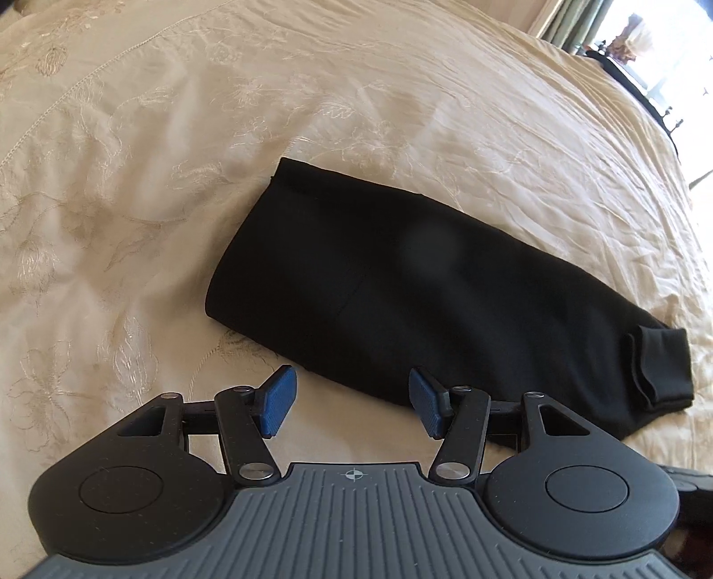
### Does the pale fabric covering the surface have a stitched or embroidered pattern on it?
Yes, it does.

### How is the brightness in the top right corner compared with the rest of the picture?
The top right corner is very bright and washed out, while the rest is more evenly lit.

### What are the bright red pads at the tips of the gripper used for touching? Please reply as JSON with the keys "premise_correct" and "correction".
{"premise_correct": false, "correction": "The pads at the gripper tips are dark blue, not bright red."}

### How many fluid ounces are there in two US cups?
16 fluid ounces

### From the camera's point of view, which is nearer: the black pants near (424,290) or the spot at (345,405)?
spot at (345,405)

